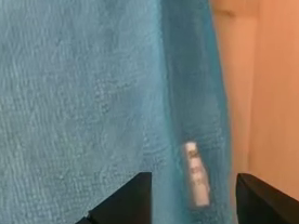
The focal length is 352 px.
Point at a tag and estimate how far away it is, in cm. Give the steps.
Pixel: (193, 176)
Endpoints: (192, 142), (202, 205)
Apparent size = √((202 − 192)² + (205 − 142)²) = 64 px
Real size ≈ 2.5 cm
Depth = focal length × real size ÷ apparent size = 352 × 2.5 ÷ 64 = 13.8 cm
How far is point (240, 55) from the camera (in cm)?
14.4
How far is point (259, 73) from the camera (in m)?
0.15
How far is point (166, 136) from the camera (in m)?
0.14
